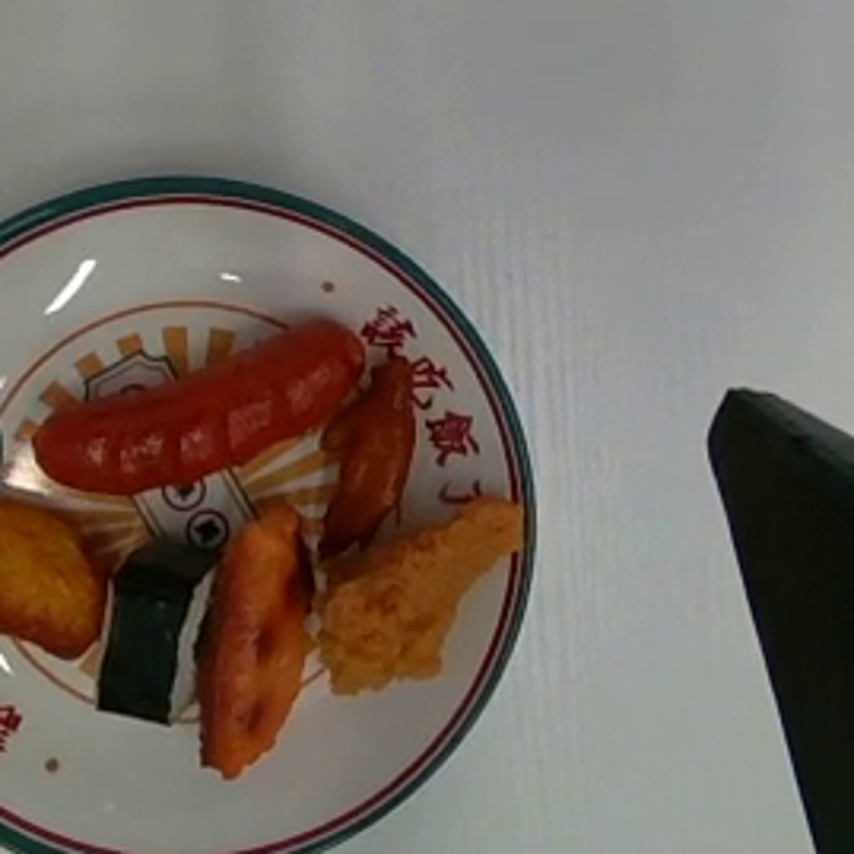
What's the food at column 138, row 439's width? Give it in millimeters. Leave out the unit.
26
Longest side of the food at column 138, row 439 — how long? Give it in millimeters. Leave out the unit.
91
